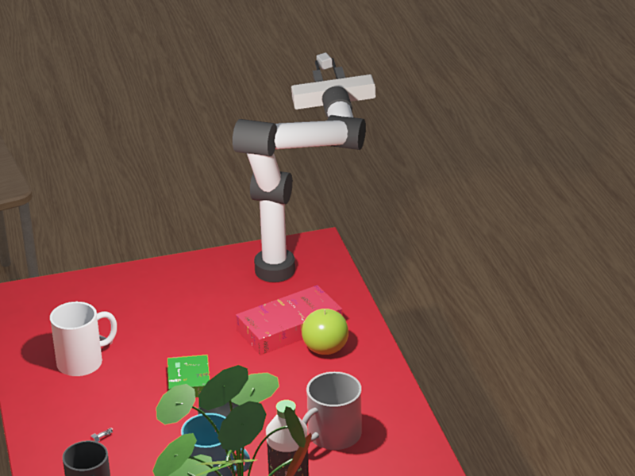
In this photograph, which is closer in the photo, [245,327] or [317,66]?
[245,327]

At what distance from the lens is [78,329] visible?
2.806 m

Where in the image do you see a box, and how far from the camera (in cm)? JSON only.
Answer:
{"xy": [189, 372], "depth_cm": 282.0}

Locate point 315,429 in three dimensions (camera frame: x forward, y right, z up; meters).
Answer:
(2.674, -0.003, -0.319)

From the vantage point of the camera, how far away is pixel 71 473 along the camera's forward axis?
2522mm

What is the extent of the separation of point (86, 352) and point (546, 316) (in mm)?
1931

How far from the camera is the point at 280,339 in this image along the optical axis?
114.44 inches

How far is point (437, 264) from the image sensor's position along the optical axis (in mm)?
4686

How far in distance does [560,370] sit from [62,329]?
182.7cm

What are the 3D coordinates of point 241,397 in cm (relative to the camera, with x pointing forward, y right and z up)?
(228.8, -10.8, -22.7)

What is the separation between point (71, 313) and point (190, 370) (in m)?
0.245

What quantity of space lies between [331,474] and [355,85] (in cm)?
86.1

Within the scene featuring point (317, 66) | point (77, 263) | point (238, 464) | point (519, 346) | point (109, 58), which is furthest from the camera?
point (109, 58)

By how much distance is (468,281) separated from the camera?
15.133 ft

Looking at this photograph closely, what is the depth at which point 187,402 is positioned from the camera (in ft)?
7.329

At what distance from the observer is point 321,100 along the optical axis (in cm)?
315.3

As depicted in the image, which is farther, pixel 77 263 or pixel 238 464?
pixel 77 263

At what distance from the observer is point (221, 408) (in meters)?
2.757
